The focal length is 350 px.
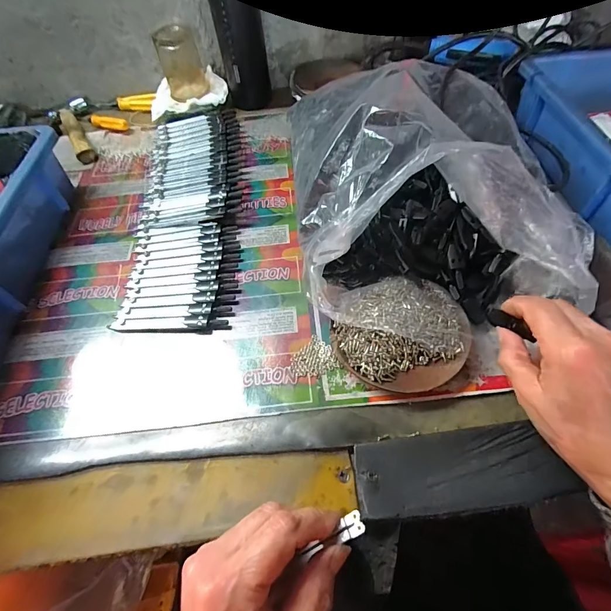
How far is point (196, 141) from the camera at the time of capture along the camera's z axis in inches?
18.72

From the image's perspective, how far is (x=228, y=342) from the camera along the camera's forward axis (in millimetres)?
319

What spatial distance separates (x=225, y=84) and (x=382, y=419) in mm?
539

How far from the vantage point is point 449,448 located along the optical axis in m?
0.252

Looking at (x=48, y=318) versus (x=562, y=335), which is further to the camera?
(x=48, y=318)

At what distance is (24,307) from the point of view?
34.7cm

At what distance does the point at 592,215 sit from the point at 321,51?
0.446 metres

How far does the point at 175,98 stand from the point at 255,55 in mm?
138

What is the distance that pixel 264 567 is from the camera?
0.164 meters

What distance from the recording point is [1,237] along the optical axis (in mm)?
315

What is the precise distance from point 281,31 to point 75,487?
2.036ft

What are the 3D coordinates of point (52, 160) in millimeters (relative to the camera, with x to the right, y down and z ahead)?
(-281, -161, 386)

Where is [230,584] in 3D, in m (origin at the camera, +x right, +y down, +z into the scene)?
(-0.034, 0.125, 0.156)

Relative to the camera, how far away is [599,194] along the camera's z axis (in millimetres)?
340

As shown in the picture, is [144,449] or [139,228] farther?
[139,228]

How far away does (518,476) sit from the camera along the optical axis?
0.783ft

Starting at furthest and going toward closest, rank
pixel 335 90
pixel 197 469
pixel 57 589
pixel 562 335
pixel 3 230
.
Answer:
pixel 57 589 > pixel 335 90 > pixel 3 230 > pixel 197 469 > pixel 562 335

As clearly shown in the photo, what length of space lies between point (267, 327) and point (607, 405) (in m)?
0.247

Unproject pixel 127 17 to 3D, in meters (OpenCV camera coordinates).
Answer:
(-0.246, -0.398, 0.481)

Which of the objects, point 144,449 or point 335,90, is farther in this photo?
point 335,90

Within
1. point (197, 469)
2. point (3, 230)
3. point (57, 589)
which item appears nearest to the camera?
point (197, 469)

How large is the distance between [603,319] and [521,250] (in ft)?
0.429

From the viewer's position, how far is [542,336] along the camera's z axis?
0.719ft
